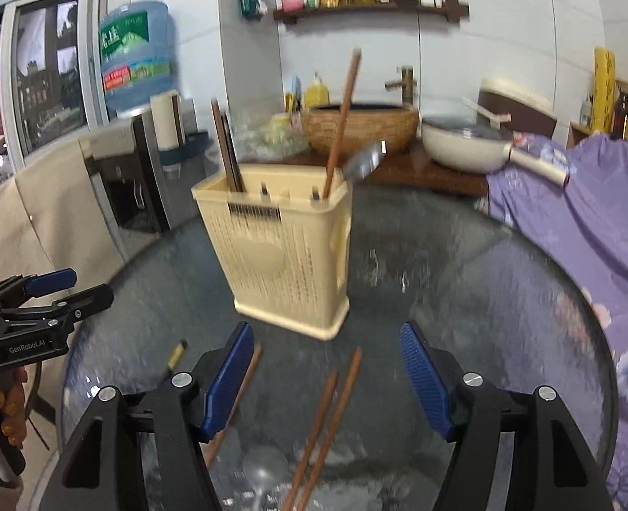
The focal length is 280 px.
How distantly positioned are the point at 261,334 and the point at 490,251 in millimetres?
369

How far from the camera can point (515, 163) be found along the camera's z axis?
568 millimetres

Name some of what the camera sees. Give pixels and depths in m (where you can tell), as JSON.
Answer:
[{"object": "spoon", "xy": [260, 464], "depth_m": 0.180}, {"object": "cream utensil holder", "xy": [285, 249], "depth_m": 0.234}, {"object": "round glass table", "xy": [483, 303]}]

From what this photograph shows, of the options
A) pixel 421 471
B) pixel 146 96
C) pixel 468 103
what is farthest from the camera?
pixel 146 96

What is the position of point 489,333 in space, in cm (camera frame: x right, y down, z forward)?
(20.1, 9.1, 26.3)

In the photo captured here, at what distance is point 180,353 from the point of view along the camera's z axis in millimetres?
281

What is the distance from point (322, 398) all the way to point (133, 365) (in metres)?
0.229

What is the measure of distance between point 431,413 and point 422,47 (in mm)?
1177

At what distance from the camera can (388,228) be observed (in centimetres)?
46.2

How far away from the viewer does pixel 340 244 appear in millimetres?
244

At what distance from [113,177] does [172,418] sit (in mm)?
1041

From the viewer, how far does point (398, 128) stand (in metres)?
0.700

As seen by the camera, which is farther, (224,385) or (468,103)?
(468,103)

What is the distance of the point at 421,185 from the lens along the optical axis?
67.1 centimetres

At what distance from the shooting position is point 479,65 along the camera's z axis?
0.740 metres

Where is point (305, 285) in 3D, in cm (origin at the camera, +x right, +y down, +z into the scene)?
(-0.8, 2.8, 25.3)

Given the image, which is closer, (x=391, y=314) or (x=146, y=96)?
(x=391, y=314)

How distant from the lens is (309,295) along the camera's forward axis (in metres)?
0.261
